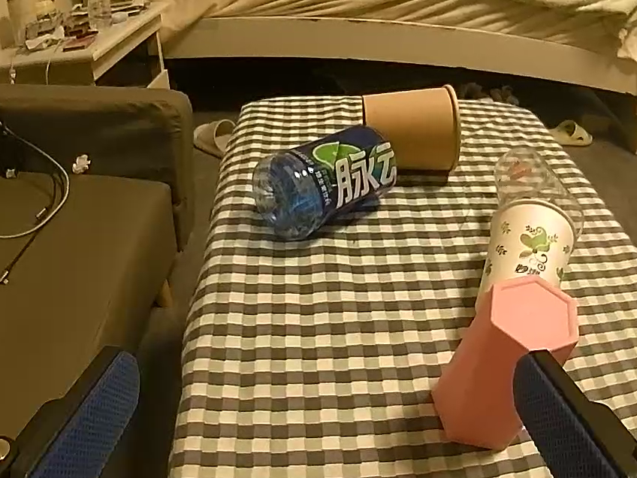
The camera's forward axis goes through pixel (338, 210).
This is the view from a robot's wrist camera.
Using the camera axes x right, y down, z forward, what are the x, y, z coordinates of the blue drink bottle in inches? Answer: [0.1, -1.2, 14.0]
